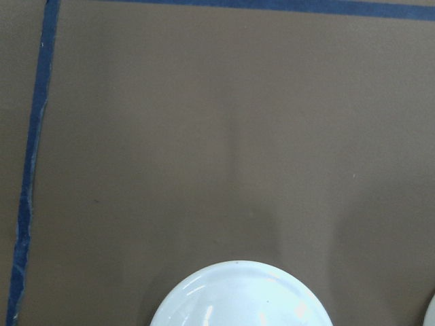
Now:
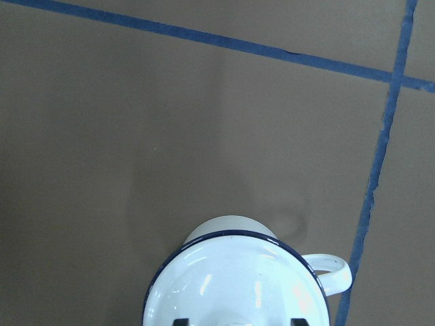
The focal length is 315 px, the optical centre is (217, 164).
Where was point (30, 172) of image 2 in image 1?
[174, 238]
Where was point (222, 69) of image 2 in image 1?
[430, 50]
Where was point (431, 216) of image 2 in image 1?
out of view
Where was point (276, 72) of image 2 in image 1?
out of view
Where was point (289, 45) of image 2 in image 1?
out of view
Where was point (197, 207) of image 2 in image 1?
[433, 253]
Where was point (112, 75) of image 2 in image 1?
[274, 79]
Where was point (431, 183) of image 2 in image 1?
out of view
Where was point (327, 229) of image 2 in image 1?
out of view
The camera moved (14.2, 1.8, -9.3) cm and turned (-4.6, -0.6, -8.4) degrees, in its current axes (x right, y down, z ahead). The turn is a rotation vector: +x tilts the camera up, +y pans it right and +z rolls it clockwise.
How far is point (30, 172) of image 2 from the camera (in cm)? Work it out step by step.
In image 1: (174, 238)
Lens distortion: small
Corrected for the turn = (174, 238) rotated by (4.6, 0.6, 8.4) degrees = (170, 205)
Shift in x = 170 - 30 = 140 px
Pixels from centre = 170 - 217 = -47 px
Depth = (focal length × move right - pixels from centre × move ahead) / shift = (315 × 14.2 - (-47) × (-9.3)) / 140 = (4473 - 437.1) / 140 = 4035.9 / 140 = 28.8 cm
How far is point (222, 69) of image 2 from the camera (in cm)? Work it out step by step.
In image 1: (430, 50)
Lens distortion: small
Corrected for the turn = (430, 50) rotated by (4.6, 0.6, 8.4) degrees = (458, 54)
Shift in x = 458 - 222 = 236 px
Pixels from centre = 458 - 217 = 241 px
Depth = (focal length × move right - pixels from centre × move ahead) / shift = (315 × 14.2 - 241 × (-9.3)) / 236 = (4473 - (-2241.3)) / 236 = 6714.3 / 236 = 28.5 cm
